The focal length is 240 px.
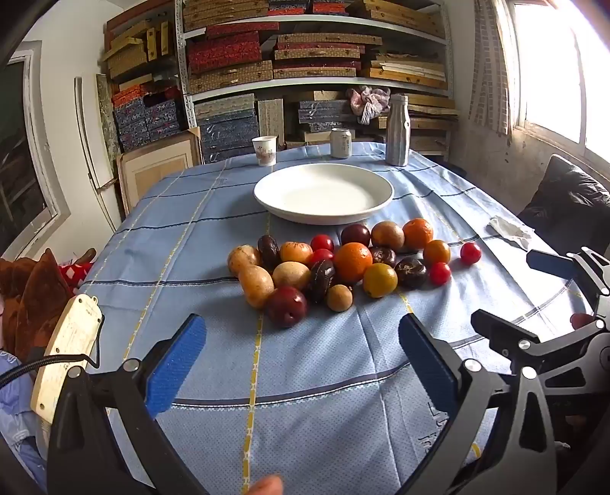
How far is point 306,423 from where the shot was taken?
13.3 centimetres

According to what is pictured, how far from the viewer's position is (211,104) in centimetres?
120.2

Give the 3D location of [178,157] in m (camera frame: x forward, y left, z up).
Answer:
(1.242, 0.769, 0.590)

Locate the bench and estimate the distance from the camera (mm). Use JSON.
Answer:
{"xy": [190, 236], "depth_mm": 377}

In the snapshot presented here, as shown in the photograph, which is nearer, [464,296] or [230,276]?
[464,296]

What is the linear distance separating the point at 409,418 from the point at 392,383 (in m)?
0.03

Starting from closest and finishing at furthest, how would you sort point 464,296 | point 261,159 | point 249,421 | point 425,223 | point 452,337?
1. point 249,421
2. point 452,337
3. point 464,296
4. point 425,223
5. point 261,159

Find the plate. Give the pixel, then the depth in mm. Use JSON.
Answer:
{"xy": [323, 196], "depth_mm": 443}

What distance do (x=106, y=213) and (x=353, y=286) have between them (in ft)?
5.44

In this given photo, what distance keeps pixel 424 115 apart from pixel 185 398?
1.85 metres

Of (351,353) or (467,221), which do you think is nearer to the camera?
(351,353)

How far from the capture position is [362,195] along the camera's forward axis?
435mm

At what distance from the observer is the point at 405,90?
127.8 cm

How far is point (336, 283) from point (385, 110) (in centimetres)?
149.3

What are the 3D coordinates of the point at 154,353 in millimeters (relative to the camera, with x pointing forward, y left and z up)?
(71, 57, -40)

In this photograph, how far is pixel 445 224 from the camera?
0.35 metres

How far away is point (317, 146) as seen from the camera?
75.0cm

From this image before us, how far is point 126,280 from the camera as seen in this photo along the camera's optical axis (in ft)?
0.95

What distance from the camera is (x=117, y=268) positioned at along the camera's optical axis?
310 mm
